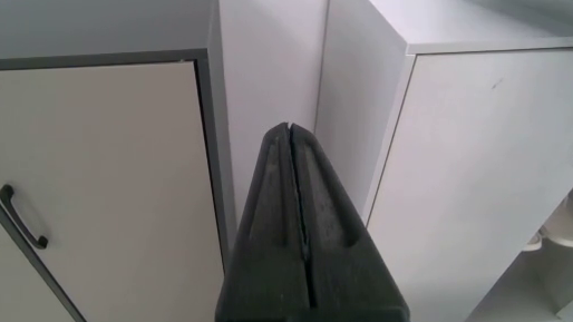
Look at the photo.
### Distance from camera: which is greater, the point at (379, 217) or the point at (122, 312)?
point at (122, 312)

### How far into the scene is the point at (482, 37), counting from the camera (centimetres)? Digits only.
31.0

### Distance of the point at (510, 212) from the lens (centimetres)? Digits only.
46.9

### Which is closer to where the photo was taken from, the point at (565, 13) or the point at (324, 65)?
point at (565, 13)

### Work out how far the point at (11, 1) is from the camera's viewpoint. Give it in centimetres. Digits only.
35.5

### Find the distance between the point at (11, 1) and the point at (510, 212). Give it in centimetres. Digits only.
62.2

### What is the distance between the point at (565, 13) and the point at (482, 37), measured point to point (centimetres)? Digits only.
10.9

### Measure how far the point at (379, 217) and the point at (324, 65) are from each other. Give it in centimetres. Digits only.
26.0

